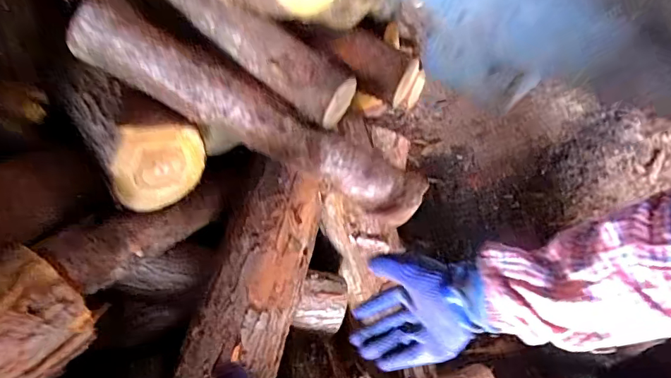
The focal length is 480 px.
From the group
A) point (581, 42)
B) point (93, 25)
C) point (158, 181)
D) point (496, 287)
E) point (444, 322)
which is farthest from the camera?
point (158, 181)

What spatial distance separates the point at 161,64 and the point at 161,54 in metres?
0.014

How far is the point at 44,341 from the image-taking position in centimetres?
42.9

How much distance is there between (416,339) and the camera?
0.531 metres

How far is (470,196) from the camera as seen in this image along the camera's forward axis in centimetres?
130.2

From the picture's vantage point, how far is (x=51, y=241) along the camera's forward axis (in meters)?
0.554

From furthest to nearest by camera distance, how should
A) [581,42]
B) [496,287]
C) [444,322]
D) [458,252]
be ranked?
[458,252] > [444,322] > [496,287] > [581,42]

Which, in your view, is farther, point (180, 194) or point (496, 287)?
point (180, 194)

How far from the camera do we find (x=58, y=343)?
17.57 inches

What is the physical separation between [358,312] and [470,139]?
3.080ft

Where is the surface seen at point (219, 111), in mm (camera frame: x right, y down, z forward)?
(-148, -99, 615)

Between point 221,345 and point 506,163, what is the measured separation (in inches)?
40.80

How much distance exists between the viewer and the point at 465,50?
1.362ft

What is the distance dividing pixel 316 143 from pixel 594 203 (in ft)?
3.178

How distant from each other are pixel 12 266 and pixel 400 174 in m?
0.479

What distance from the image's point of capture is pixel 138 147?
58.3 cm

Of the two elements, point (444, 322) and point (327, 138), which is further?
point (327, 138)

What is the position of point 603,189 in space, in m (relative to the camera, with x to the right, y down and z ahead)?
(0.723, 0.000, 1.321)

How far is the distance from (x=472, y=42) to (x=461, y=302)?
9.14 inches

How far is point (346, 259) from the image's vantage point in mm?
849

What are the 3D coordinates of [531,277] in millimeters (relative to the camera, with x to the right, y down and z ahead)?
(164, 74, 406)

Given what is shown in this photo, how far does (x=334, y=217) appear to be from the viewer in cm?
87.0

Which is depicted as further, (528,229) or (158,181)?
(528,229)
